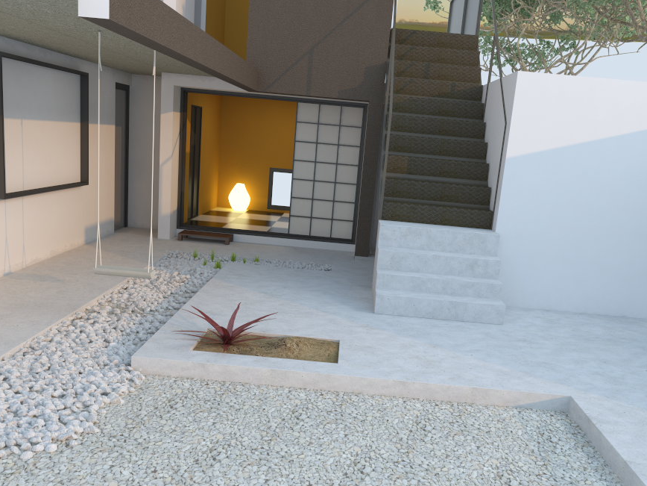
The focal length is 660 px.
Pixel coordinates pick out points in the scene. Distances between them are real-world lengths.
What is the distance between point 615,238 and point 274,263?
3.89 meters

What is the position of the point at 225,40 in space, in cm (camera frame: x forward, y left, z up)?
(1177, 170, 350)

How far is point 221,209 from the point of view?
11.9 meters

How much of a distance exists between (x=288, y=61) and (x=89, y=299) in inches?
162

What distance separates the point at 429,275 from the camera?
6.10 meters

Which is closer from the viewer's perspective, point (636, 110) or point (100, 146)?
point (636, 110)

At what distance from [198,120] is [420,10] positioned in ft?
38.6

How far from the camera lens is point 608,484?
3.27 metres

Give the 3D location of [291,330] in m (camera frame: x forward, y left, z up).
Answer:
(5.15, 0.25, -0.69)

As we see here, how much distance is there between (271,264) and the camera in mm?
7987

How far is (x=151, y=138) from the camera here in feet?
32.0

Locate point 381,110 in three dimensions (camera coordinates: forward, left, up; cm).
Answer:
(842, -73, 166)

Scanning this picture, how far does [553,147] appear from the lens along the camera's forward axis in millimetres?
6303

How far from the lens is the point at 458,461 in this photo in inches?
134

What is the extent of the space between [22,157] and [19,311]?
77.5 inches

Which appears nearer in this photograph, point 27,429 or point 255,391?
point 27,429

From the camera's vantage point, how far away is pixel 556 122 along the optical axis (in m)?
6.27

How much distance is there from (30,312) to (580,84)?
5.23m

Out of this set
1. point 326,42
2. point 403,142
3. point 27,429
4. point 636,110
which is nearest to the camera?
point 27,429

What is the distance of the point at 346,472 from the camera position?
320 centimetres

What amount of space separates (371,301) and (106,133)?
15.0 feet

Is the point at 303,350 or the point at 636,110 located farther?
the point at 636,110

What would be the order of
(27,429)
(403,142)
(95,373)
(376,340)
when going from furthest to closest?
(403,142) → (376,340) → (95,373) → (27,429)
